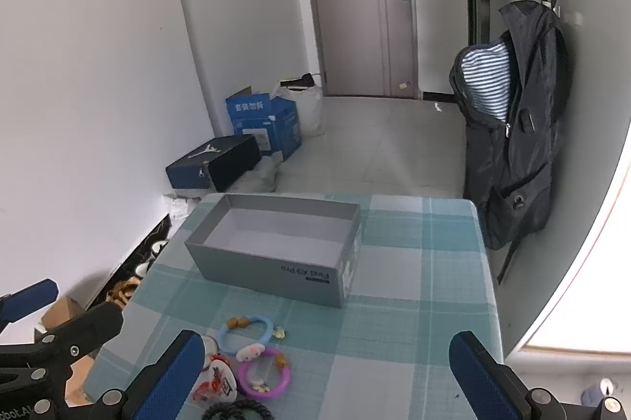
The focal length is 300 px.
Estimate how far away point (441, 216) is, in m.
0.380
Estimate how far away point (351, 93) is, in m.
2.343
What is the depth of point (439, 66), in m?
1.908
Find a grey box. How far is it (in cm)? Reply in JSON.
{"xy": [285, 246], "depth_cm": 37.0}
